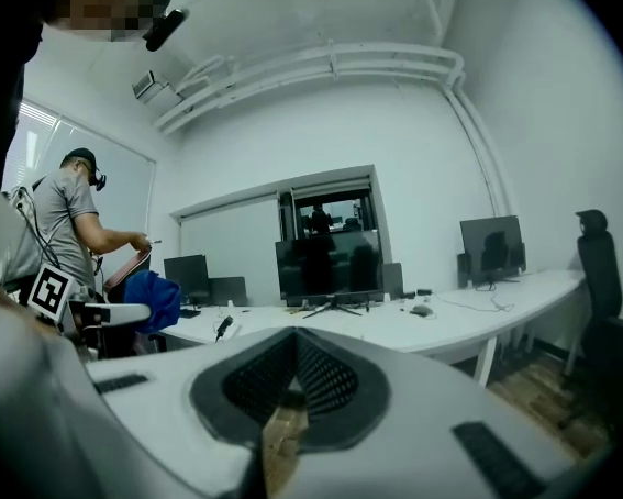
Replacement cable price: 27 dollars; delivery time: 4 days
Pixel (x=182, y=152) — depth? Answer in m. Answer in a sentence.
In this image, the depth of pixel (x=182, y=152) is roughly 1.565 m.
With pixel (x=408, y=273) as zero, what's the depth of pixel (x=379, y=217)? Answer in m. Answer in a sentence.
The depth offset of pixel (x=379, y=217) relative to pixel (x=408, y=273) is 0.207 m.
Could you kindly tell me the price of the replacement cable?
27 dollars
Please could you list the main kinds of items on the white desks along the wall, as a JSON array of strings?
["monitors", "computer mouse", "cable"]
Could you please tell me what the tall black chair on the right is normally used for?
It is normally used for sitting on, such as when working at a desk.
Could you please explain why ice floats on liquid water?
Ice floats because it is less dense than liquid water.
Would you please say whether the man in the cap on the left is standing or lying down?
He is standing.
